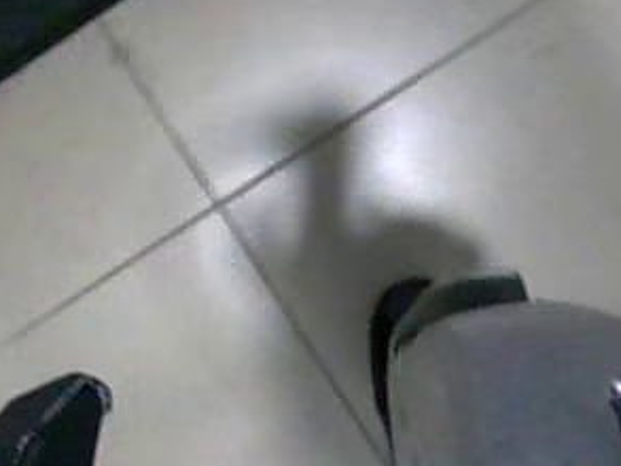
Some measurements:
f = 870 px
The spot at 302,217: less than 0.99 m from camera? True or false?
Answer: true
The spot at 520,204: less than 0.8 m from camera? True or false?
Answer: true
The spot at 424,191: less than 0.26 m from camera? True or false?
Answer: false
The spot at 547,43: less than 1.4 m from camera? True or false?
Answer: true
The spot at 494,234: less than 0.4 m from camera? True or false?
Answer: false
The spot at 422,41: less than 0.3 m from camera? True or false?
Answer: false
